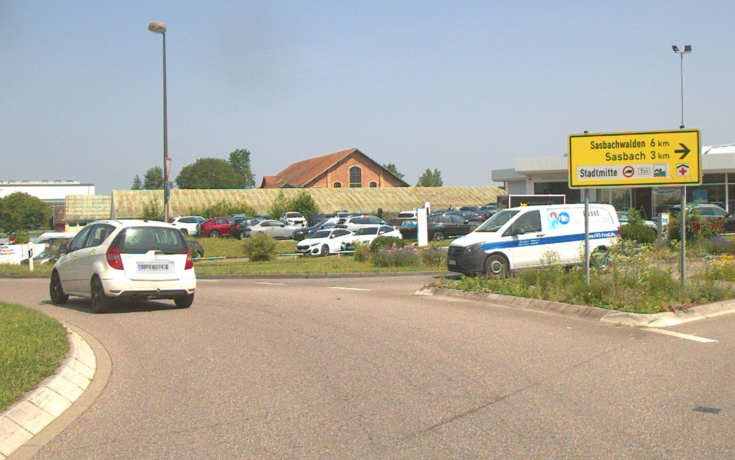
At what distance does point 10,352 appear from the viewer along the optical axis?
831 cm

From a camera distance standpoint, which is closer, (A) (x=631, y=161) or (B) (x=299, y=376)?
(B) (x=299, y=376)

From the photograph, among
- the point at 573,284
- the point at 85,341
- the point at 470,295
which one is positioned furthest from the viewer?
the point at 470,295

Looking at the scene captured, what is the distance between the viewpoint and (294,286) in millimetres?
19801

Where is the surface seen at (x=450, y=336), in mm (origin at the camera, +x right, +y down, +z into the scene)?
(1112, 1355, 10742)

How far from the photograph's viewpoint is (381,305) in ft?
48.6

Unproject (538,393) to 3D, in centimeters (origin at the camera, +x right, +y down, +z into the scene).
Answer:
(153, 139, 717)

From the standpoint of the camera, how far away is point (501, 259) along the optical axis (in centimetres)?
2129

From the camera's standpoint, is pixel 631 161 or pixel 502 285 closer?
pixel 631 161

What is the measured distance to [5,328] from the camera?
1032 cm

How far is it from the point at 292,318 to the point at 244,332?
1.87 m

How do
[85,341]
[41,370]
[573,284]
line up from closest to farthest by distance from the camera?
[41,370] → [85,341] → [573,284]

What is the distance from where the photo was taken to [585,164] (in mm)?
15231

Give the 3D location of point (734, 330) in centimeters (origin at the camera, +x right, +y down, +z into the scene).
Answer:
(508, 133, 1105)

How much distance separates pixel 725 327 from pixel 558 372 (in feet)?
14.9

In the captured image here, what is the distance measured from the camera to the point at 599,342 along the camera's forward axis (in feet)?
33.1

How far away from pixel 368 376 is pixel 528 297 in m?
7.54

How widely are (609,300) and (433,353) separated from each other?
208 inches

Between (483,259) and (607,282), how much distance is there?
554 centimetres

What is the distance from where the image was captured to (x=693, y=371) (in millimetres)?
8120

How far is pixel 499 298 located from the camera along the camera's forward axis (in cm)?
1546

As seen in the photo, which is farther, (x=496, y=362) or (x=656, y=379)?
(x=496, y=362)

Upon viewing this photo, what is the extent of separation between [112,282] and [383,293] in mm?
5927
